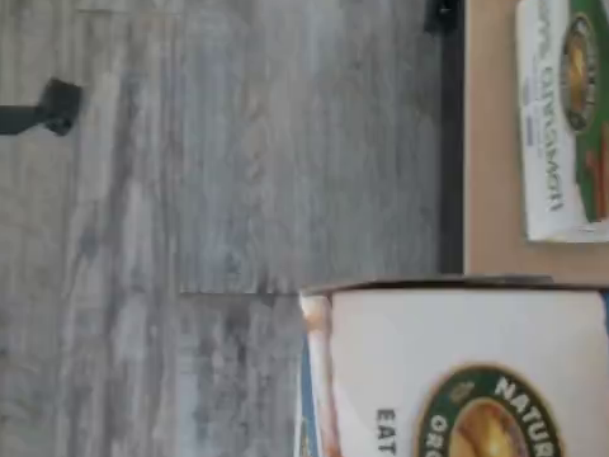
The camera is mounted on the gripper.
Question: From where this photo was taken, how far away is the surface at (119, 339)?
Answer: Approximately 46.4 cm

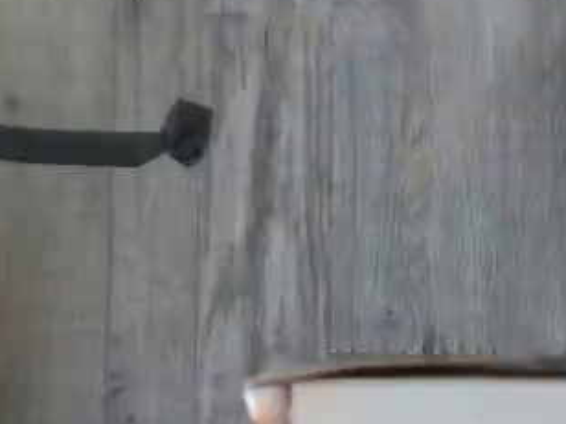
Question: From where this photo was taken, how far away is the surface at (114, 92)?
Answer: Approximately 59.5 cm

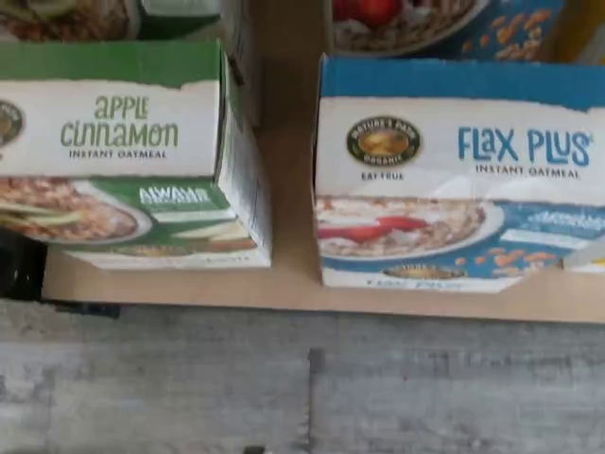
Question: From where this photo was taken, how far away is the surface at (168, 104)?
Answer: Approximately 23.7 cm

